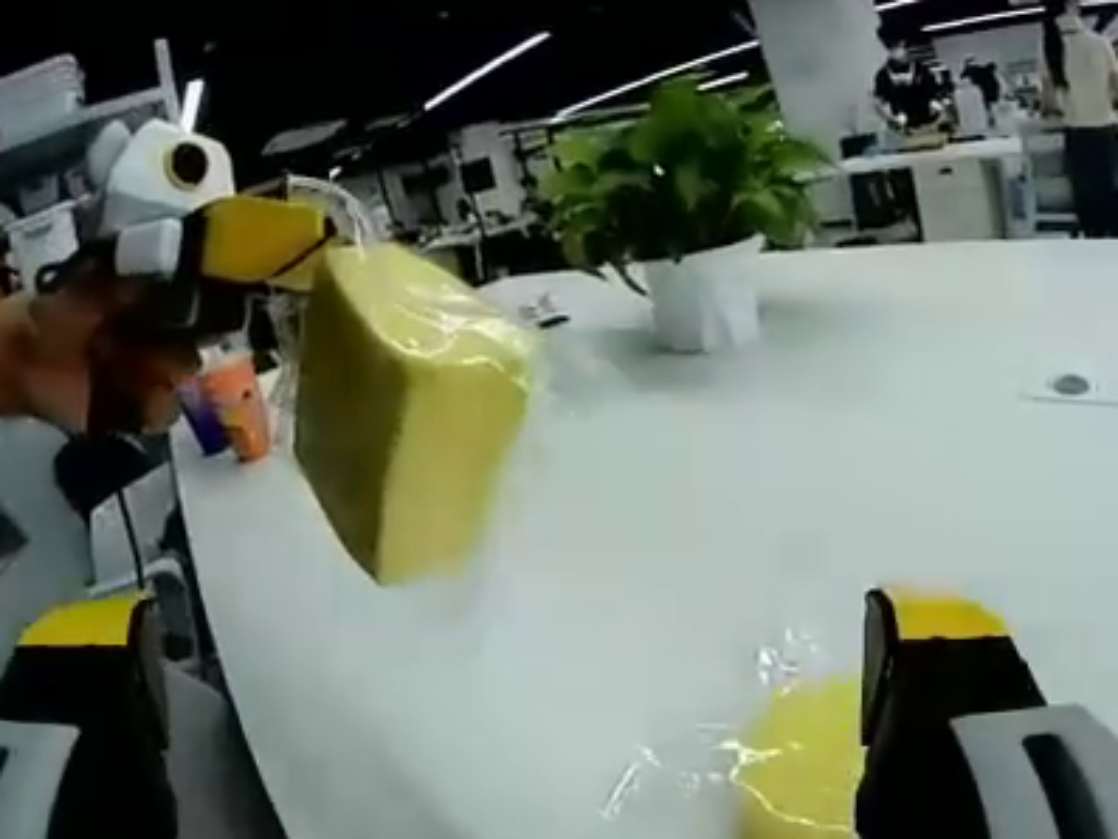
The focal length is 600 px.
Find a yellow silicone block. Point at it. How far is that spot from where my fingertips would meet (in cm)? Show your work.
Where the fingertips would meet: pixel (563, 581), depth ~ 12.8 cm
Yellow silicone block: pixel (412, 381), depth ~ 14.2 cm
Ahead = object depth - fingertip depth = 14.2 - 12.8 = 1.4 cm
Right of the fingertips ~ -3.6 cm
Down from the fingertips ~ -4.5 cm
Total distance = sqrt(ahead**2 + right**2 + down**2) = sqrt(1.4**2 + (-3.6)**2 + (-4.5)**2) = 5.9 cm
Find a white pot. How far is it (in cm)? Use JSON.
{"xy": [708, 302], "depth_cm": 68.3}
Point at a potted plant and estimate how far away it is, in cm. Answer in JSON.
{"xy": [618, 204], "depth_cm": 67.9}
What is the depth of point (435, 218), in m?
5.87
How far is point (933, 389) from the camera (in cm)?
43.4
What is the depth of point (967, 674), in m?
0.06
